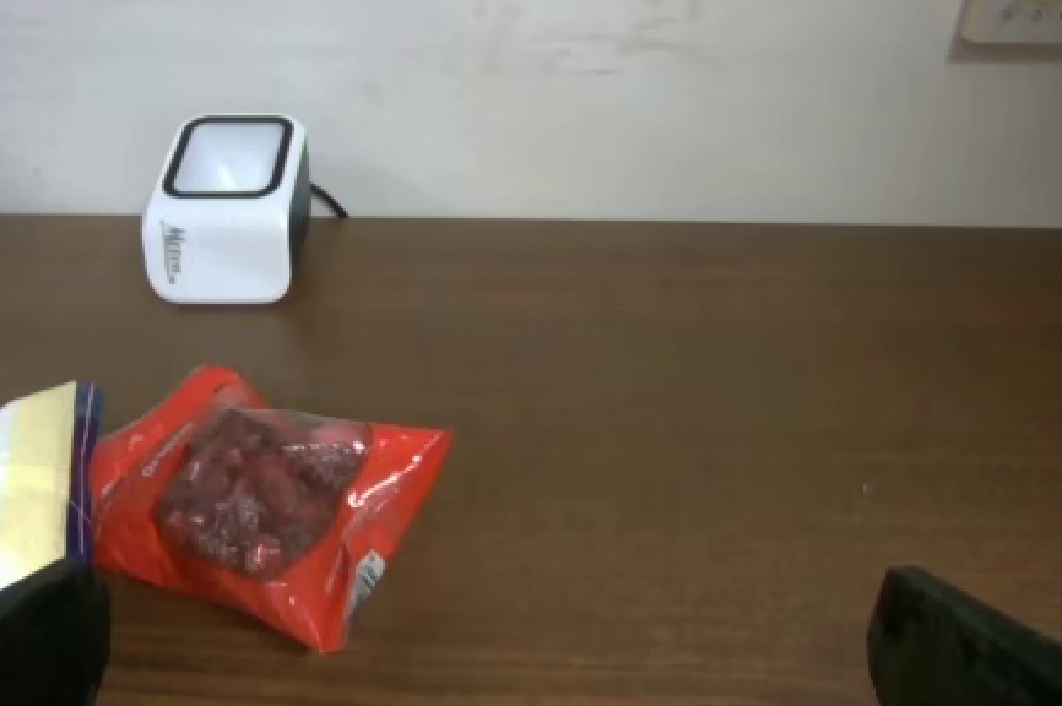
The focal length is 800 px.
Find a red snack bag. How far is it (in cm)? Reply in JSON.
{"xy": [256, 498], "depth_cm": 29.3}
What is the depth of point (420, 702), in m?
0.265
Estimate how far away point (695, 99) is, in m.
0.576
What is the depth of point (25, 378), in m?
0.432
